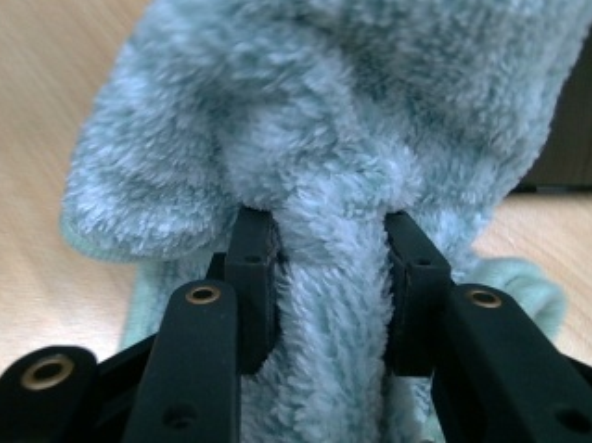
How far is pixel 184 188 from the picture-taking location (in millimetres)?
87

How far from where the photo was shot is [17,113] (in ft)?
0.457

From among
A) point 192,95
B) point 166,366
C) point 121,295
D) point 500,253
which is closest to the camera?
point 166,366

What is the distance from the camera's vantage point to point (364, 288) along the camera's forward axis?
8.1 centimetres

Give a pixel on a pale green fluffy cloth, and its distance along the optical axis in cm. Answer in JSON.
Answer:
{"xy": [331, 119], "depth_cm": 8.2}

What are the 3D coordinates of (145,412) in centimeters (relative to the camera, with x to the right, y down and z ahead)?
(-1.8, 2.3, 4.8)

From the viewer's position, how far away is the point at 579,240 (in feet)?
0.450

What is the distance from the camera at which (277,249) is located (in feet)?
0.287

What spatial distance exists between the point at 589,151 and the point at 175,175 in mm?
150

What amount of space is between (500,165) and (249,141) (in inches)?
2.36

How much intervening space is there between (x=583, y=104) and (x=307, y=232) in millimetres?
143

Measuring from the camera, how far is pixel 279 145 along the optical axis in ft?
0.272

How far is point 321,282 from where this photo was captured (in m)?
0.082

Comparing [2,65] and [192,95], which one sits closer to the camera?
[192,95]

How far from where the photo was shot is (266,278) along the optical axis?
0.075m

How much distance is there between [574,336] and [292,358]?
9.1 cm

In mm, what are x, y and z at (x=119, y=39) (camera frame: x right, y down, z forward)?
(-70, -72, 157)

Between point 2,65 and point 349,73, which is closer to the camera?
point 349,73
